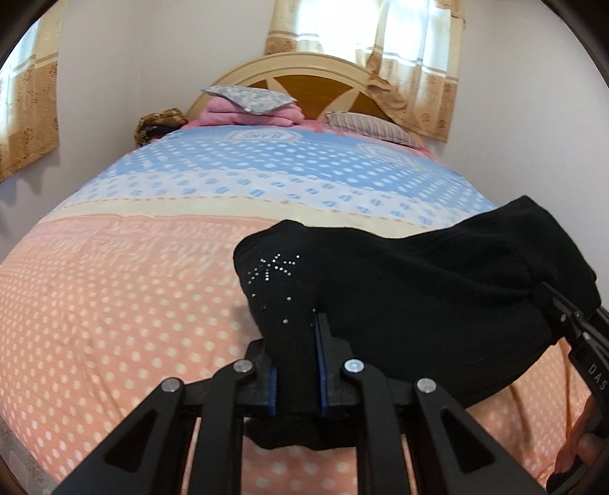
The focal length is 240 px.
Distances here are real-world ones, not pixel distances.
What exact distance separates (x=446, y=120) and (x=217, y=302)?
1.971 meters

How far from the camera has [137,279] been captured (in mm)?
235

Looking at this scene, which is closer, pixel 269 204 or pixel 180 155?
pixel 269 204

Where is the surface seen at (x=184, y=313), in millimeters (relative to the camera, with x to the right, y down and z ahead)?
(-120, 65, 210)

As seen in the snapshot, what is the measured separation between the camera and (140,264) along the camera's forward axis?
25.4 centimetres

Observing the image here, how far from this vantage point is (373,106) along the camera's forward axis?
1421 millimetres

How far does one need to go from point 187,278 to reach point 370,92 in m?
1.680

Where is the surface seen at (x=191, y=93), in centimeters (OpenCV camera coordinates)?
(-80.7, -113.7, 133.3)

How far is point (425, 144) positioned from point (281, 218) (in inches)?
67.67

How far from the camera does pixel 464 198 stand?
0.694m

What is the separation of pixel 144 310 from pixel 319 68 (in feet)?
5.580

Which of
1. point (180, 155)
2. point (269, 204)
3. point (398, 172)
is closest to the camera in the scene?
point (269, 204)

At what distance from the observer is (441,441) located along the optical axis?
3.8 centimetres

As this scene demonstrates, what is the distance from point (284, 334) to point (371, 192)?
1.627ft

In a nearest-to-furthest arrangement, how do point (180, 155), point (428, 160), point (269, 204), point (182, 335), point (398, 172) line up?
1. point (182, 335)
2. point (269, 204)
3. point (180, 155)
4. point (398, 172)
5. point (428, 160)

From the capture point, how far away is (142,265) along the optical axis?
0.253 metres

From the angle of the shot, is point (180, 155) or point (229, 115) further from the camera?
point (229, 115)

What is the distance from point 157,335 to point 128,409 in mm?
80

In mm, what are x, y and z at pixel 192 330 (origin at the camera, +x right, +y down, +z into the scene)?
(-105, 77, 196)

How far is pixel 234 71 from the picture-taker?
1.282 m

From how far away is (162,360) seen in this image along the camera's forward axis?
0.543 feet

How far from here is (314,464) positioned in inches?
4.61

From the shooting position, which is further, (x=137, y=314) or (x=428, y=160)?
(x=428, y=160)
